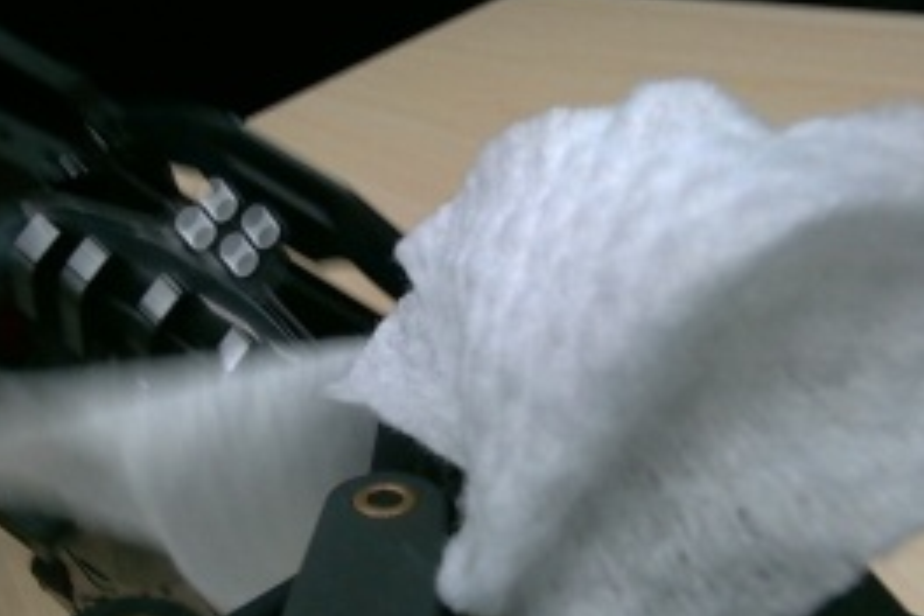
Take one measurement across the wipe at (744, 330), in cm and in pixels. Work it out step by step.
True size ≈ 4.7 cm
Edges: (644, 84), (849, 586)
Size in the image = √((849 - 644)² + (586 - 84)²) = 542 px
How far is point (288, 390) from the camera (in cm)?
9.8
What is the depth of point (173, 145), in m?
0.157
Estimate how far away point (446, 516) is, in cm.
7.6
